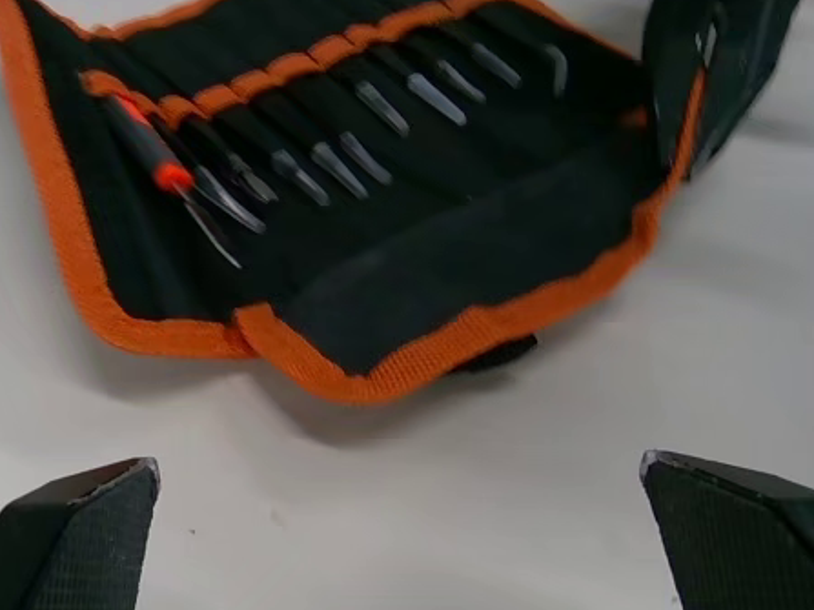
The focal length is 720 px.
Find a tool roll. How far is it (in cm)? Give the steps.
Pixel: (354, 181)
Edges: (39, 187), (676, 187)
Size in pixels = 676 − 39 = 637 px
Actual size ≈ 17.3 cm
Depth = focal length × actual size / size in pixels = 720 × 17.3 / 637 = 19.6 cm
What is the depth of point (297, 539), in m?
0.150
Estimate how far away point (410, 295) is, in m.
0.182
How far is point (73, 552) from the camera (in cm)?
7.3
